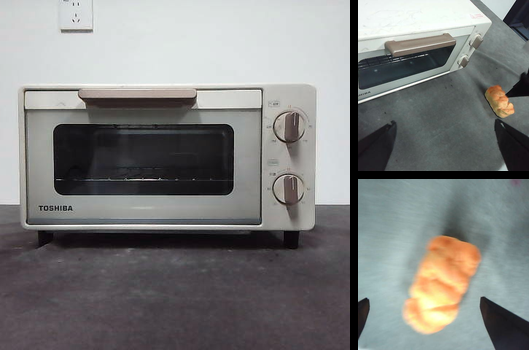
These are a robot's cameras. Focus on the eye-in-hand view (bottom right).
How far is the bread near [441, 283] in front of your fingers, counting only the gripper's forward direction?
0.036m from the fingertips.

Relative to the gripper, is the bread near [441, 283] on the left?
No

